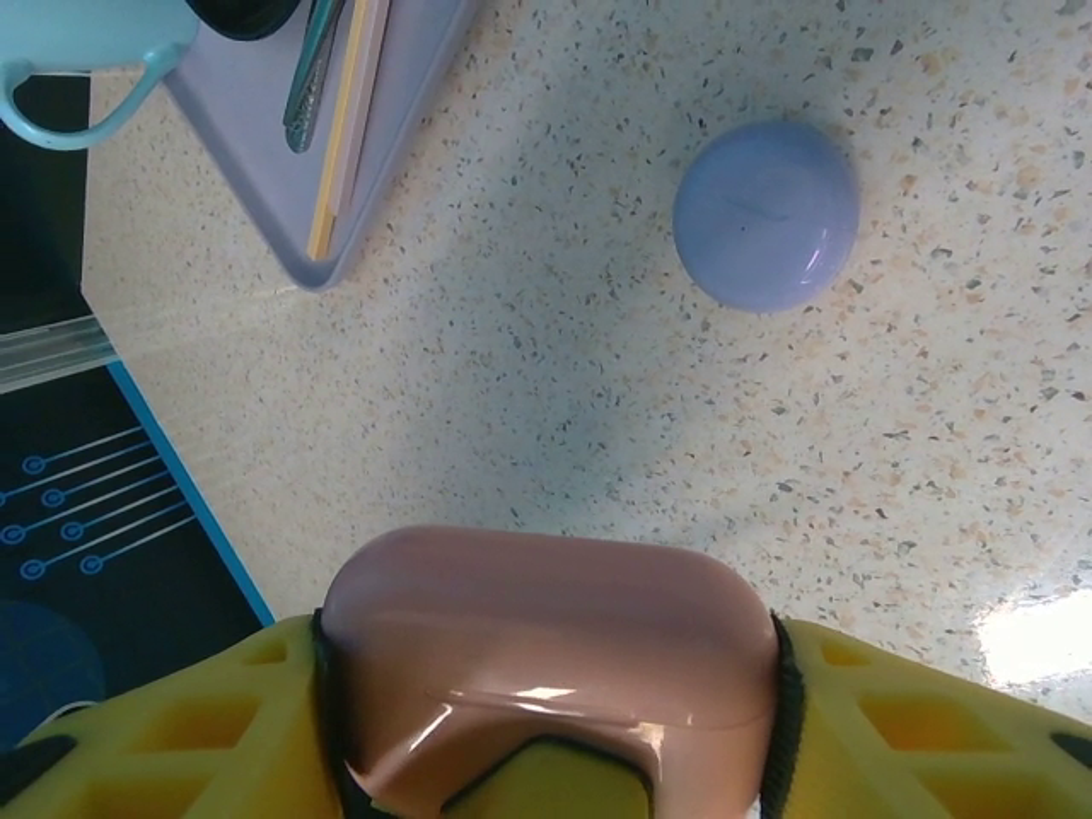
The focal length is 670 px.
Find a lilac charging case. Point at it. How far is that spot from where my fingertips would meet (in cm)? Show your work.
Where the fingertips would meet: at (558, 664), depth ≈ 9.3 cm
Lilac charging case: at (763, 214), depth ≈ 16.9 cm
Forward = object depth − fingertip depth = 16.9 − 9.3 = 7.6 cm
Right of the fingertips ≈ 5.3 cm
Down from the fingertips ≈ -8.6 cm
Distance = √(forward² + right² + down²) = √(7.6² + 5.3² + (-8.6)²) = 12.6 cm
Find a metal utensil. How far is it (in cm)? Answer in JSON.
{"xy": [313, 75], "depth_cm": 28.1}
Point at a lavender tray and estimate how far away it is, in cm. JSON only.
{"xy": [384, 128], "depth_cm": 27.2}
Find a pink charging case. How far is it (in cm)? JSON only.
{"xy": [546, 633], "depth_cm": 7.5}
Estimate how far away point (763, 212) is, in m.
0.168
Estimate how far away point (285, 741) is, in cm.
6.7
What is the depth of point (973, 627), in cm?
19.1
